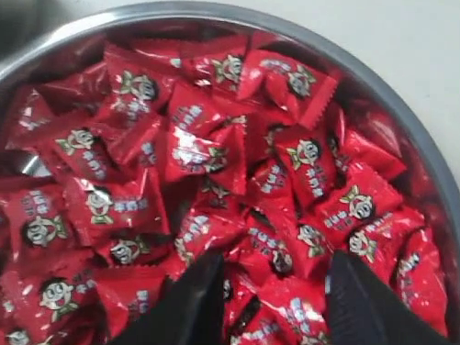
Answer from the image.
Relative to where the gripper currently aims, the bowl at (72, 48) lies 8.7 centimeters left and 5.0 centimeters up.
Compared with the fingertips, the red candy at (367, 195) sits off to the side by 4.0 centimeters right.
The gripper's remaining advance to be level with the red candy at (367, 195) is 8.1 centimeters.
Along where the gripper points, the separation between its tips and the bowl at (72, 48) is 9.9 centimeters.
